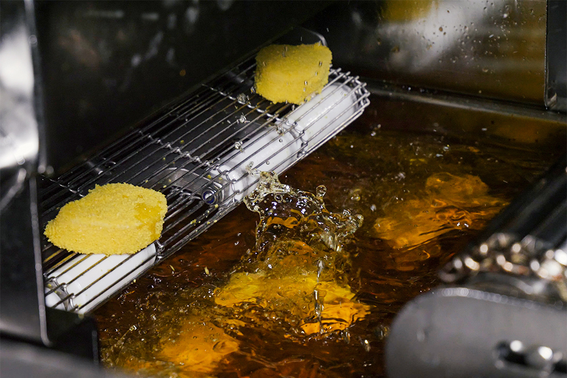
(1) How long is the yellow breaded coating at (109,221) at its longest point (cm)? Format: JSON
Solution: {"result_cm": 11.0}
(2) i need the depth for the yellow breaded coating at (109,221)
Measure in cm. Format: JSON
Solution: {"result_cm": 74.7}
